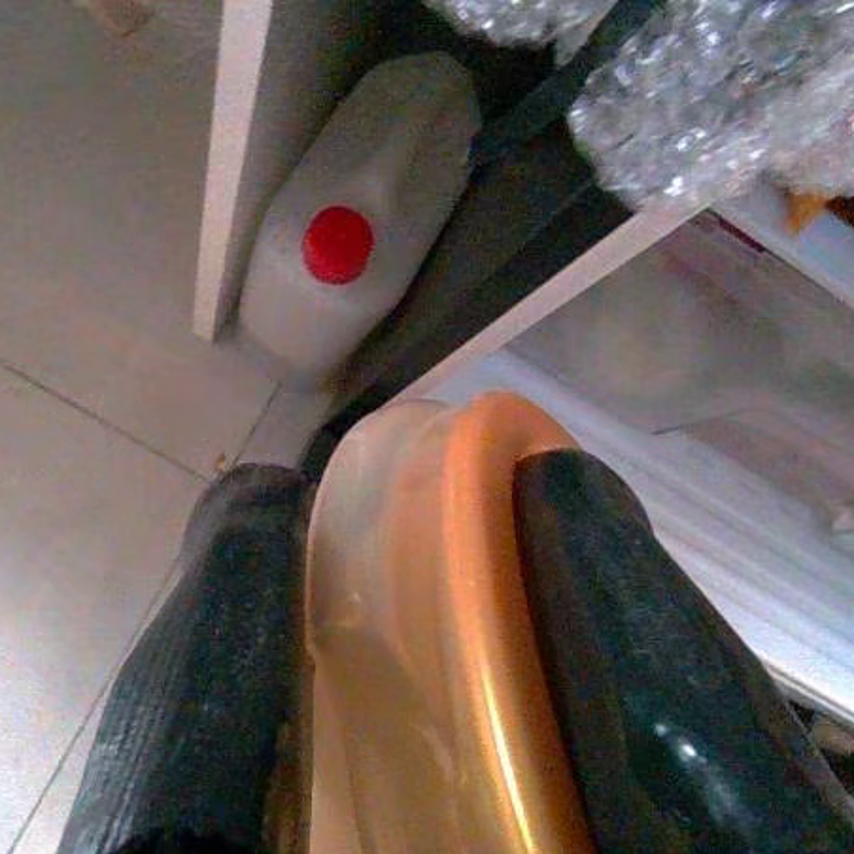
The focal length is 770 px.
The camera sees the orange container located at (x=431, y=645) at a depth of 2.7 inches.
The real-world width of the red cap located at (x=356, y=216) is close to 1.6 inches.
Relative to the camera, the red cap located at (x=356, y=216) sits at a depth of 17.7 inches.
